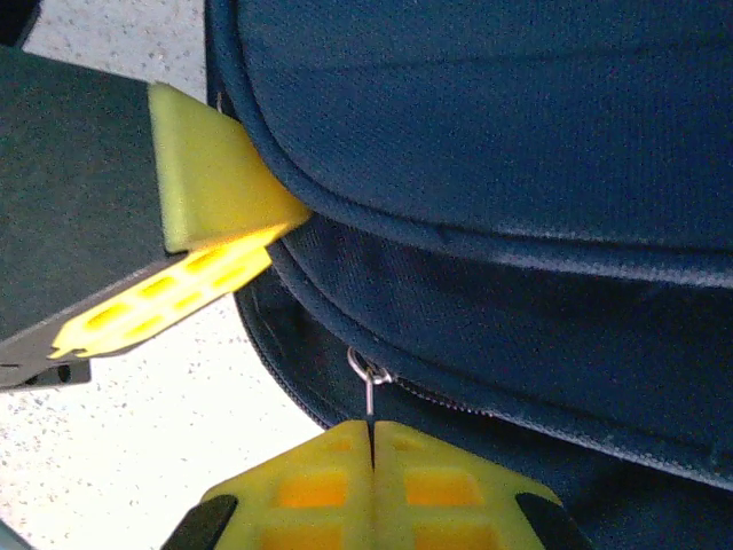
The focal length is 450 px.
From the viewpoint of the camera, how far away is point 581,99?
2.90 inches

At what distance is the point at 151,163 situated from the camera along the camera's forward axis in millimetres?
82

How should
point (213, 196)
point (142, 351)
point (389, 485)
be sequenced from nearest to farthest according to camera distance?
1. point (389, 485)
2. point (213, 196)
3. point (142, 351)

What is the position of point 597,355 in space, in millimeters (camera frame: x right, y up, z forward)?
(44, -15, 86)

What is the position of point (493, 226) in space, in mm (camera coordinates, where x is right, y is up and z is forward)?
(21, 9, 75)

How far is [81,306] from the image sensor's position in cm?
7.7

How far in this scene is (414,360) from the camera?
0.097 m

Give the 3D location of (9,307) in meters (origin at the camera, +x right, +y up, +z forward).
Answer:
(-0.060, -0.005, 0.074)

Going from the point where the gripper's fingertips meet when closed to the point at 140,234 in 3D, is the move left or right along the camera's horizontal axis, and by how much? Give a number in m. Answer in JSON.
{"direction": "left", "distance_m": 0.042}

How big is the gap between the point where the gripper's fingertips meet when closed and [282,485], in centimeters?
2.9

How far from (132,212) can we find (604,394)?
9.3 centimetres

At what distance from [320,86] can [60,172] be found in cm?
5.1

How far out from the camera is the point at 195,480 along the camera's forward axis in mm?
225

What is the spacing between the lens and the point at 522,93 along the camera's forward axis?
0.077 m

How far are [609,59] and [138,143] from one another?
0.084 metres

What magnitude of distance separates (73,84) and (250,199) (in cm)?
3.8

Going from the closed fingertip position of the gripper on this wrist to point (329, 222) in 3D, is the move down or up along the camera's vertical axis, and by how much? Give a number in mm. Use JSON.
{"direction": "up", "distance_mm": 48}

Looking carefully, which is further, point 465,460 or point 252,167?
point 252,167

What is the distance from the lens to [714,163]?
0.212ft

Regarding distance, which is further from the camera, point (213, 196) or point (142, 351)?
point (142, 351)

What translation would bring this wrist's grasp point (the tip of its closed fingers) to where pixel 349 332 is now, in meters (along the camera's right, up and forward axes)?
(-0.006, 0.022, 0.009)

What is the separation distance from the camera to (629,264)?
67mm

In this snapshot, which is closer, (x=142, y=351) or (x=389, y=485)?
(x=389, y=485)

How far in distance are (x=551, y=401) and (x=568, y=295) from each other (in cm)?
2.1

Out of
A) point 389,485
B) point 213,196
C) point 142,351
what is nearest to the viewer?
point 389,485

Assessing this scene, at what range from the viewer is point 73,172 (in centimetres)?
7.9

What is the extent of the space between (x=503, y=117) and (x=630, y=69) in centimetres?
2.0
